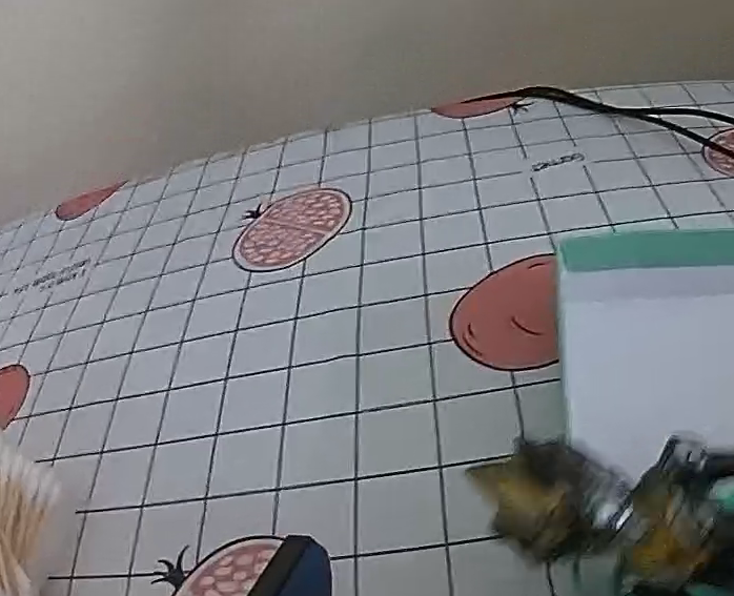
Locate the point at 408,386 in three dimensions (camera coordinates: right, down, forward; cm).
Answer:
(1.5, 3.3, 23.9)

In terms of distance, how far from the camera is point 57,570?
0.22 metres

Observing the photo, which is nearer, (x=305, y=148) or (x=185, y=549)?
(x=185, y=549)

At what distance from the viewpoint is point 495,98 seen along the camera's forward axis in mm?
404

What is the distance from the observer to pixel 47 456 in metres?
0.27

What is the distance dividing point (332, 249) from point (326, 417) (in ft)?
0.35

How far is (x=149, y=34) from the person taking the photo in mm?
469

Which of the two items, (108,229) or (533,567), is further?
(108,229)

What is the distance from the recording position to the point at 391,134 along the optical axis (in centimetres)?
39.8

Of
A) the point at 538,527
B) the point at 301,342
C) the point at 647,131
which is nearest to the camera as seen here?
the point at 538,527

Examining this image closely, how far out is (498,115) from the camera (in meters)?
0.39

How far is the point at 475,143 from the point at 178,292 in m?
0.19

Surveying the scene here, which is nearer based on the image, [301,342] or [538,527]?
[538,527]

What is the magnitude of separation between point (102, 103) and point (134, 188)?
0.12 metres

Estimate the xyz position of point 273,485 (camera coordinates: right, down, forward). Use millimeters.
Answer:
(-35, 65, 221)

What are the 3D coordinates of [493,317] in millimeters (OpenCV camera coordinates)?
(50, 8, 254)

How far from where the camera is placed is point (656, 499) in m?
0.13

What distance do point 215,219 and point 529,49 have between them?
268mm

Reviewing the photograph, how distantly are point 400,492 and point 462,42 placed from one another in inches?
14.60

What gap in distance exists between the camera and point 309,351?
26.7 cm

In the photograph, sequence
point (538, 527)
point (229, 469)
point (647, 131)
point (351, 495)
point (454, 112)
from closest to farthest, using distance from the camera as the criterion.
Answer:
point (538, 527) → point (351, 495) → point (229, 469) → point (647, 131) → point (454, 112)

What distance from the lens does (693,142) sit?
1.058 feet

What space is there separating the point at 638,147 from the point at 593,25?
0.17m
